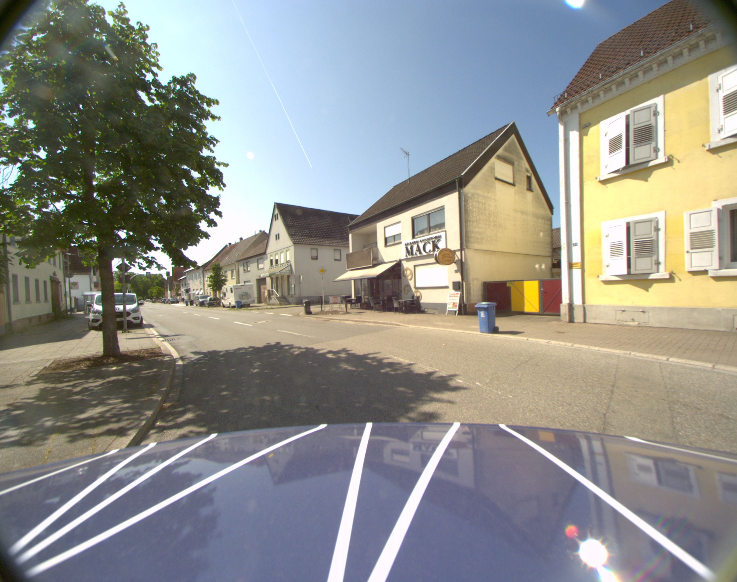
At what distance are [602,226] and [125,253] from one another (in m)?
13.0

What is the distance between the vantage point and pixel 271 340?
9.59m

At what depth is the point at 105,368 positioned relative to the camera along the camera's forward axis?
596 cm

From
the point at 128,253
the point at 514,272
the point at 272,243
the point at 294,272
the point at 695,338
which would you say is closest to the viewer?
the point at 128,253

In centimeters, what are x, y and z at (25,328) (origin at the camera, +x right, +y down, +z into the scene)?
(-1918, 195, 1440)

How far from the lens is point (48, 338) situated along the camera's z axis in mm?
11685

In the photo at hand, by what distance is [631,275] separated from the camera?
764cm

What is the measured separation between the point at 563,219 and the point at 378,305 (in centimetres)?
1030

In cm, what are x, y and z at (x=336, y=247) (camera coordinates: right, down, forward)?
(-405, -565, 3144)

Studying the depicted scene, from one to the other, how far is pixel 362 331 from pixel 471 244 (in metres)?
6.55

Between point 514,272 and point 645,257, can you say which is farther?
point 514,272

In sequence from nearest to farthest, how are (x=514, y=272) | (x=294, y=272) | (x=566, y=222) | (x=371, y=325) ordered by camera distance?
(x=566, y=222), (x=371, y=325), (x=514, y=272), (x=294, y=272)

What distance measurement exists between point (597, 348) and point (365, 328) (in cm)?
775

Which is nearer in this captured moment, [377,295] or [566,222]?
[566,222]

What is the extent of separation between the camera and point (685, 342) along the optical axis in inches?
244

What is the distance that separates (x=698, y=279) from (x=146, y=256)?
13975 mm

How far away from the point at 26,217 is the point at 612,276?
15.9 meters

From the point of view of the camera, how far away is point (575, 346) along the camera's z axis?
6.50 meters

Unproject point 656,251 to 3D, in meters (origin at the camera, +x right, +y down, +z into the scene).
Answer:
(7.80, -1.16, 7.05)

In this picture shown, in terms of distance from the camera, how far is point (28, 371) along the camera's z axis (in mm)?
5968

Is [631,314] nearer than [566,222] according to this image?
Yes

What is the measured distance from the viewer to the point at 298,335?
10623 mm

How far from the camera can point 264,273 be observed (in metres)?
33.6
